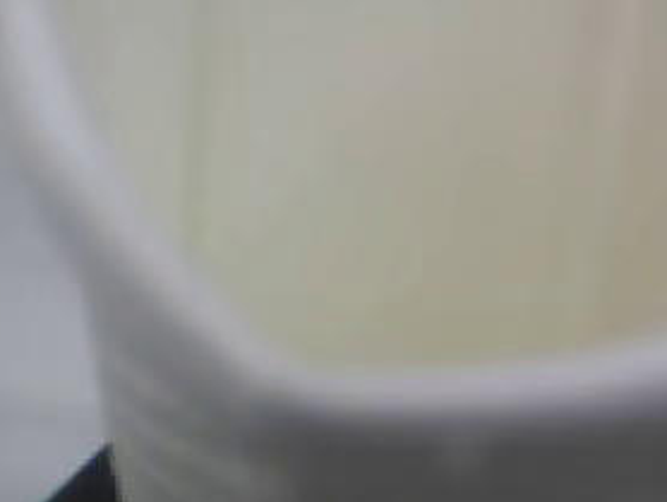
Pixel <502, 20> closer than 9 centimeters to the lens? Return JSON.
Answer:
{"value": false}
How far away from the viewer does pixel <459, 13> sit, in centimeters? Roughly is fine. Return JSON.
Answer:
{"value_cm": 12}
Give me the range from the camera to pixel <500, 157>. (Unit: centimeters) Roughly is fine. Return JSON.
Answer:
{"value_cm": 13}
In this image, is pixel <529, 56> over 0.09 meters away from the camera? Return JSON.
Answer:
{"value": true}
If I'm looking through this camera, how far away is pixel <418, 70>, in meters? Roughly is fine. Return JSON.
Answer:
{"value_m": 0.13}
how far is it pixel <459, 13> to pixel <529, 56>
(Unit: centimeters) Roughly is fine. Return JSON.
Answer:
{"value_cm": 1}
